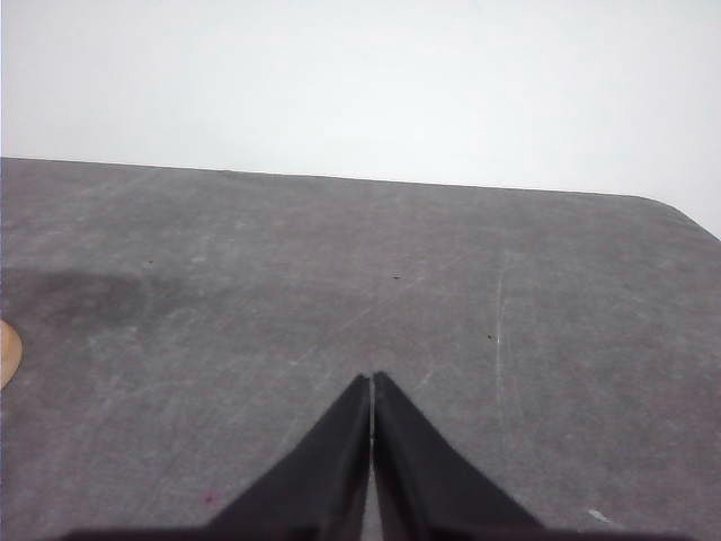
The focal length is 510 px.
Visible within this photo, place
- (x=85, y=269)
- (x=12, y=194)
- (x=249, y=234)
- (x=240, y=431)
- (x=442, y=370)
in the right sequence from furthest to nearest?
1. (x=12, y=194)
2. (x=249, y=234)
3. (x=85, y=269)
4. (x=442, y=370)
5. (x=240, y=431)

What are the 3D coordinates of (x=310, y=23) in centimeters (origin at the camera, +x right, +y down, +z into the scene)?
(-7.4, -30.3, 63.1)

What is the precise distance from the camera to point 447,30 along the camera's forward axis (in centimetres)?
62.6

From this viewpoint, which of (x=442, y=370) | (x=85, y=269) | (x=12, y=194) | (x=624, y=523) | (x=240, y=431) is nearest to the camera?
(x=624, y=523)

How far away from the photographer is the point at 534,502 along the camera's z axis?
26.0 centimetres

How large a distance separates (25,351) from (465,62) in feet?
1.826

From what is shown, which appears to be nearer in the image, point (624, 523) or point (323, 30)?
point (624, 523)

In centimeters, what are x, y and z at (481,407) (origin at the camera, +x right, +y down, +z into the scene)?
(7.0, 8.7, 32.1)

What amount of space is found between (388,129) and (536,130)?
7.72 inches

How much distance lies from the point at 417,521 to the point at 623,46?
27.51 inches

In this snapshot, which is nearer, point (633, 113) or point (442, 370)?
point (442, 370)

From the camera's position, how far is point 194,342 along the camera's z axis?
365mm

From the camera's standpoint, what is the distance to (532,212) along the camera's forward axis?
0.638 metres

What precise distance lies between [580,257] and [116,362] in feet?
1.422

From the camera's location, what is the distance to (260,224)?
56.2cm

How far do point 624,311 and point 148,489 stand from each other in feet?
1.240

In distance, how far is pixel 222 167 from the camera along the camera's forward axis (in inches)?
28.57

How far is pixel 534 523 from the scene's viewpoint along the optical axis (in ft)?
0.224

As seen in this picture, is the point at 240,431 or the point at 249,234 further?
the point at 249,234

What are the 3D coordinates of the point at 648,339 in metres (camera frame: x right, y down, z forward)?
(0.215, 0.055, 0.397)

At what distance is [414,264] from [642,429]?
0.799ft

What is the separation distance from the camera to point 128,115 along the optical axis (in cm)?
69.8

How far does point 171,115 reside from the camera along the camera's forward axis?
0.695 metres
